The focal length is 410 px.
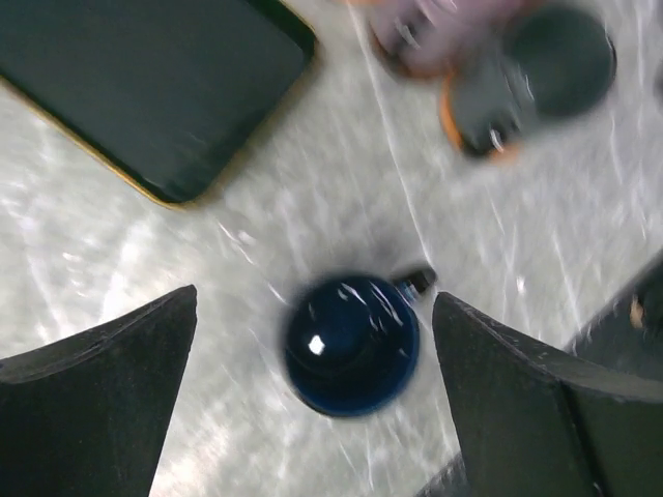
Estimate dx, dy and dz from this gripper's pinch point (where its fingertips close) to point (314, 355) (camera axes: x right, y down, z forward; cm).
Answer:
(-0.6, 6.4, 16.9)

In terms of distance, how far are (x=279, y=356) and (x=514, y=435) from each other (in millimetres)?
253

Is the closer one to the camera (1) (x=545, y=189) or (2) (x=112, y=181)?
(2) (x=112, y=181)

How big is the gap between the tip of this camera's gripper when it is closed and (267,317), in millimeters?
178

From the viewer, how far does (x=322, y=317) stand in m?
0.32

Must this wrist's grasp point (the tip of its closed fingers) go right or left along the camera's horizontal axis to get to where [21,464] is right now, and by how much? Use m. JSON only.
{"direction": "left", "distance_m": 0.047}

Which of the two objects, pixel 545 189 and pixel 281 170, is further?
pixel 545 189

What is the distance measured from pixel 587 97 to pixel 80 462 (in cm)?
33.3

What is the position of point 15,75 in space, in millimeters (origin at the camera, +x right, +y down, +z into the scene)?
(-230, -128, 293)

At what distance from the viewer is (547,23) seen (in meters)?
0.28

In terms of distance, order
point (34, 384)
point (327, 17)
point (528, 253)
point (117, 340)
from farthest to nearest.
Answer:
1. point (528, 253)
2. point (327, 17)
3. point (117, 340)
4. point (34, 384)

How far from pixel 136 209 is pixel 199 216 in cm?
4.6

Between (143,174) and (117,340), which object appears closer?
(117,340)

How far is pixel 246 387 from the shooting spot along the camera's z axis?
0.31m

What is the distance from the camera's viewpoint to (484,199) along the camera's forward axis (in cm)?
35.9

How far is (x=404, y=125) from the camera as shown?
0.35 meters

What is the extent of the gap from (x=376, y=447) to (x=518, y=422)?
0.28 m

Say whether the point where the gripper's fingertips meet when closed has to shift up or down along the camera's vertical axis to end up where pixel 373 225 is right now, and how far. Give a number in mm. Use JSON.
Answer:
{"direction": "up", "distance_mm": 39}

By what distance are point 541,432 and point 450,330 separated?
56mm

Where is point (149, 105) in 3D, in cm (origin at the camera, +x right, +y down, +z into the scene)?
(-13.8, -11.2, 30.8)

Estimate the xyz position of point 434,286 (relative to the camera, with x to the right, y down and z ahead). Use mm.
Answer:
(89, 30, 346)

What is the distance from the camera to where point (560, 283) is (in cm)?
36.9

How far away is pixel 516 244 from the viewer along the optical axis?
14.28 inches

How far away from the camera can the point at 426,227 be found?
0.35m

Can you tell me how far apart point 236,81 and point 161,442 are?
27.9 centimetres

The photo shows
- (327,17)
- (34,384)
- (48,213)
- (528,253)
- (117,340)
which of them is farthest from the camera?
(528,253)

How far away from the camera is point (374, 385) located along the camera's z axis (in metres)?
0.27
